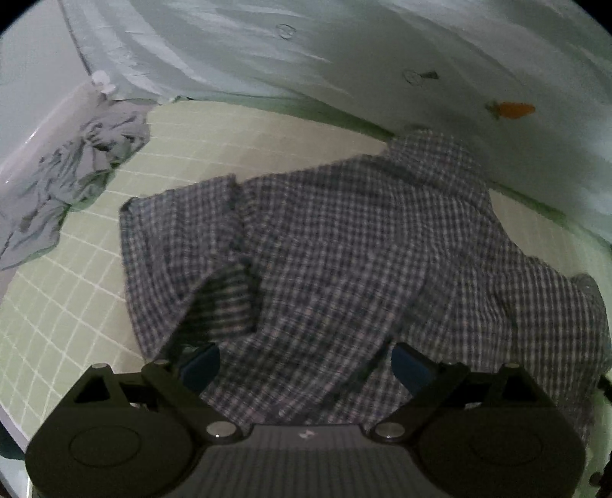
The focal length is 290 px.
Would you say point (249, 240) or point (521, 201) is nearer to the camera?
point (249, 240)

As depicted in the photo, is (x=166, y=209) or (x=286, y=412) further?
(x=166, y=209)

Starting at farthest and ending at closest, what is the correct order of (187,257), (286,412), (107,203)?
(107,203), (187,257), (286,412)

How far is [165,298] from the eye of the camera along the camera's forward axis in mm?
257

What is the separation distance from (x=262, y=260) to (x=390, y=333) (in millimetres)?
147

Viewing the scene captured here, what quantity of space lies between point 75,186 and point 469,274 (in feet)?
1.841

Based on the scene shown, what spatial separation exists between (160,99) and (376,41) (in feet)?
1.592

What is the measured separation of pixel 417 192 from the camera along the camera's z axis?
0.333 metres

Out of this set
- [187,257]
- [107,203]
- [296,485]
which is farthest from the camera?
[107,203]

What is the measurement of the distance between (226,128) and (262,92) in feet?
0.323

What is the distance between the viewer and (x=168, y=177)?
1.200 feet

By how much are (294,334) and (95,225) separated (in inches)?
12.98

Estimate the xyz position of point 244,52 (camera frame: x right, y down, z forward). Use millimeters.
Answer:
(-100, -361, 361)

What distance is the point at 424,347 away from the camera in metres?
0.238

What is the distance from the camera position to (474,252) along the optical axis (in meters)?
0.293

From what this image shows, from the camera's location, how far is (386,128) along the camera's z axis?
1.335ft

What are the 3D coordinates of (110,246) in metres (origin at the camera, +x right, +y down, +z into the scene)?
(-0.250, -0.028, 0.301)

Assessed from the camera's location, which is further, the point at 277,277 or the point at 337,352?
the point at 277,277

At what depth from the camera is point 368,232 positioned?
0.999ft

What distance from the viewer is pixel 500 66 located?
0.212m

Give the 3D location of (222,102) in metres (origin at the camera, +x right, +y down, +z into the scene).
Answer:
(-0.166, -0.336, 0.480)

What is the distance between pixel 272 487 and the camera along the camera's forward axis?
0.040 metres

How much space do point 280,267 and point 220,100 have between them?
1.355 ft
